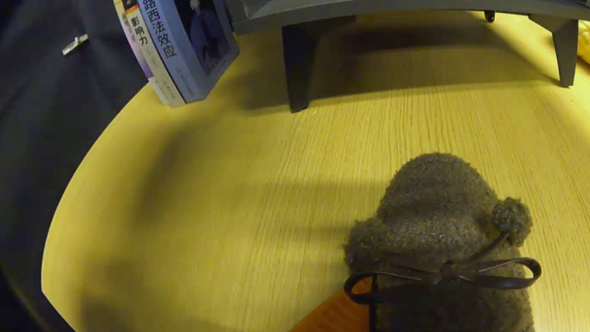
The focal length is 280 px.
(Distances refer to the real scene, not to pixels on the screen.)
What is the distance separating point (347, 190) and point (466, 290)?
14.9 cm

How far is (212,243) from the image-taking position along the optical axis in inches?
9.40

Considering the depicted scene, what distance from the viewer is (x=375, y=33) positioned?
396 millimetres

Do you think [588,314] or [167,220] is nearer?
[588,314]

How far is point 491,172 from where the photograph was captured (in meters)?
0.194

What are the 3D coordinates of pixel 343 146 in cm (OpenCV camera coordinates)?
(4.5, -2.0, 26.0)

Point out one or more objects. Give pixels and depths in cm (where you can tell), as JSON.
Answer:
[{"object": "pale wood-grain bench", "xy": [178, 216], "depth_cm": 27.0}, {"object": "thin dark bow", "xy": [442, 275]}, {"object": "small pompom", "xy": [510, 220]}, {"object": "fuzzy grey-brown shoe", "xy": [442, 230]}]

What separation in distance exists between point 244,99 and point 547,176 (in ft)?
1.173

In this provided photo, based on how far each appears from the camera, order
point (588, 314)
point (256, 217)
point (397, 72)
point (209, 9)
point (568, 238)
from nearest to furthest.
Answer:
point (588, 314) → point (568, 238) → point (256, 217) → point (397, 72) → point (209, 9)

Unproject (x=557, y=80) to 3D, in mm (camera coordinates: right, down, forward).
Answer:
(316, -129, 226)

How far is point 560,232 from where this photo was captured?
13.9 centimetres

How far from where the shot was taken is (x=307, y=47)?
27.8 cm

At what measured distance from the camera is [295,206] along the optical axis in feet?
0.772

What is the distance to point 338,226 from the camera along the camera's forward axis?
212 millimetres

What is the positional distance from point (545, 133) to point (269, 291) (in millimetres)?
299

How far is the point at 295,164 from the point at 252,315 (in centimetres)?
15.5

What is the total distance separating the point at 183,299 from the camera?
0.213 metres

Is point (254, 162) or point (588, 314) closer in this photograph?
point (588, 314)
